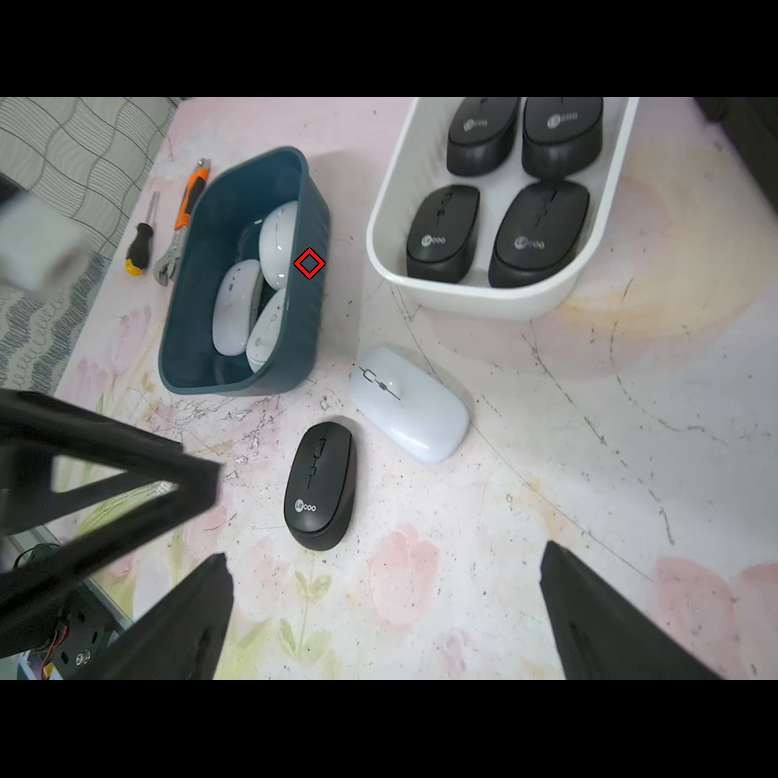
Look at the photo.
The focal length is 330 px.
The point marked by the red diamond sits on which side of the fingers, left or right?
left
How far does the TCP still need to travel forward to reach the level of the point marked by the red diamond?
approx. 27.1cm
